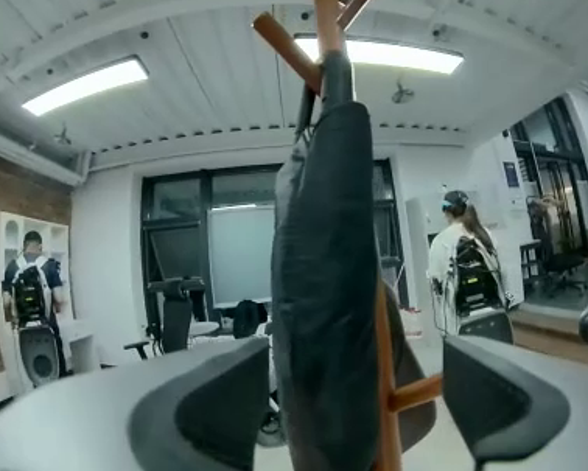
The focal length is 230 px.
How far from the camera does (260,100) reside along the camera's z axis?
212.6cm

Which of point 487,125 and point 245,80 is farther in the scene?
point 487,125

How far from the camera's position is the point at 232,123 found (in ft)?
8.189

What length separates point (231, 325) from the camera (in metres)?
2.970

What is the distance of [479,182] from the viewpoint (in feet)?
8.574

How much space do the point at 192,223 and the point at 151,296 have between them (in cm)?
107.1

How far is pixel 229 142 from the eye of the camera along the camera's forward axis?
2.669 meters

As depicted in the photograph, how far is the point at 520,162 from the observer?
308.9cm

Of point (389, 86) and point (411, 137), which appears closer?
point (389, 86)

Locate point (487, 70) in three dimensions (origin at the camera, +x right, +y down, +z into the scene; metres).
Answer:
(1.684, -1.557, 1.386)

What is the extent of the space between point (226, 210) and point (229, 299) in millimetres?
1098

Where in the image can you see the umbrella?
(325, 282)

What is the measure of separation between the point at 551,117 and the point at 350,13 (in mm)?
7088

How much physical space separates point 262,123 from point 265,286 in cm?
192.9

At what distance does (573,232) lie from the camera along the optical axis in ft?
8.915

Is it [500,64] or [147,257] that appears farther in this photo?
[147,257]

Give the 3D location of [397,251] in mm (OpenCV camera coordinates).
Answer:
(1350, 217, 2881)

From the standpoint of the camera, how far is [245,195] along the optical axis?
3.111 metres
